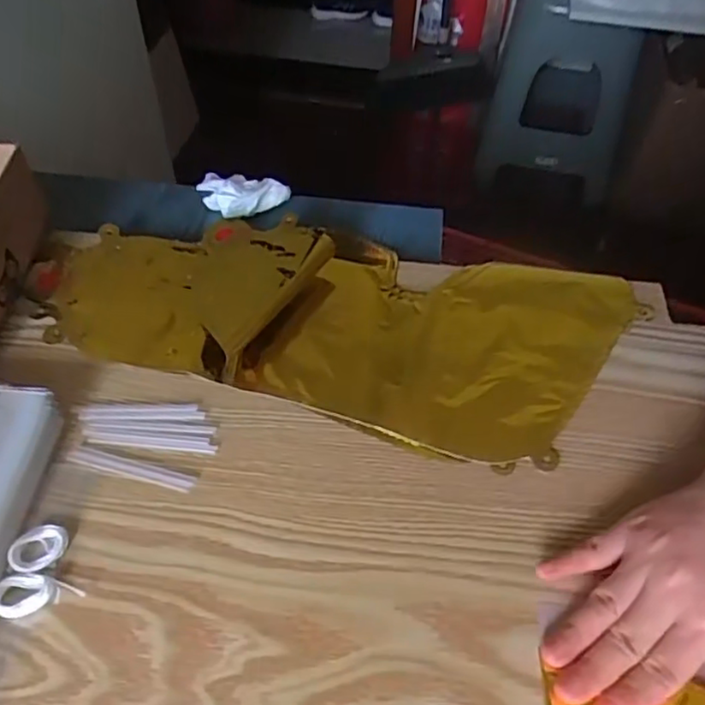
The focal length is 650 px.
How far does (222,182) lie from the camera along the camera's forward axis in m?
0.587

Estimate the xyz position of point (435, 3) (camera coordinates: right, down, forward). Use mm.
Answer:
(295, -1232, 2282)

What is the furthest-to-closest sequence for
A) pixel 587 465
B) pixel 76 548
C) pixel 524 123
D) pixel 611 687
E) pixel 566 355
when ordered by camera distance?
pixel 524 123 > pixel 566 355 > pixel 587 465 > pixel 76 548 > pixel 611 687

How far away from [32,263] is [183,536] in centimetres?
26.1

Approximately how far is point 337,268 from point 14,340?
0.803 ft

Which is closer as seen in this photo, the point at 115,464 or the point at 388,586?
the point at 388,586

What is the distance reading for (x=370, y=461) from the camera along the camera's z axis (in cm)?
39.9

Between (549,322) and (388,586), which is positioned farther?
(549,322)

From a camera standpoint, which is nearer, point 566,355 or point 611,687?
point 611,687

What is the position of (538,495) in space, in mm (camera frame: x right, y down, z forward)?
(111, 86, 386)

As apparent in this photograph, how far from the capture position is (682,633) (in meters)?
0.311

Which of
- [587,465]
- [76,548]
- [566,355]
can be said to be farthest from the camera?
[566,355]

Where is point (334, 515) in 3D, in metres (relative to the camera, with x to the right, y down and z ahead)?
(-0.011, 0.095, 0.375)

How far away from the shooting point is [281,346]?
47.1cm

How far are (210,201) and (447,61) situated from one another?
181.9 centimetres

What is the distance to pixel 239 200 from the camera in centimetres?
56.4

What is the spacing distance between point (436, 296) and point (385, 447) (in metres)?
0.143

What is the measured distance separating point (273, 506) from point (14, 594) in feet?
0.461

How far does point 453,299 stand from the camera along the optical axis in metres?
0.496

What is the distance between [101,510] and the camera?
375mm

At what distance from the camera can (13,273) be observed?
475mm

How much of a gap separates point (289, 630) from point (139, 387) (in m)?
0.192

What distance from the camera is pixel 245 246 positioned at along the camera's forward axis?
51.7 cm
